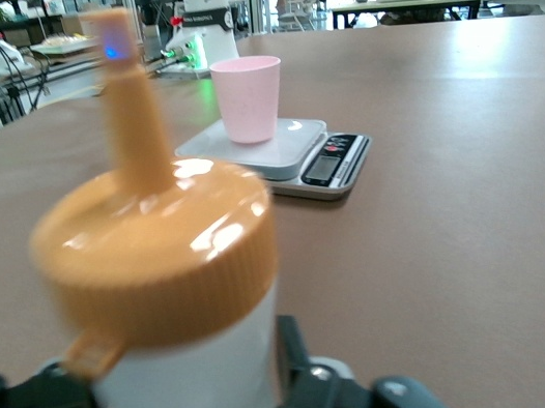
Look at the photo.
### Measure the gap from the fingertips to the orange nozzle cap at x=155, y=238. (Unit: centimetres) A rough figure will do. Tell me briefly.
Measured at the fingertips, my distance to the orange nozzle cap at x=155, y=238 is 9 centimetres.

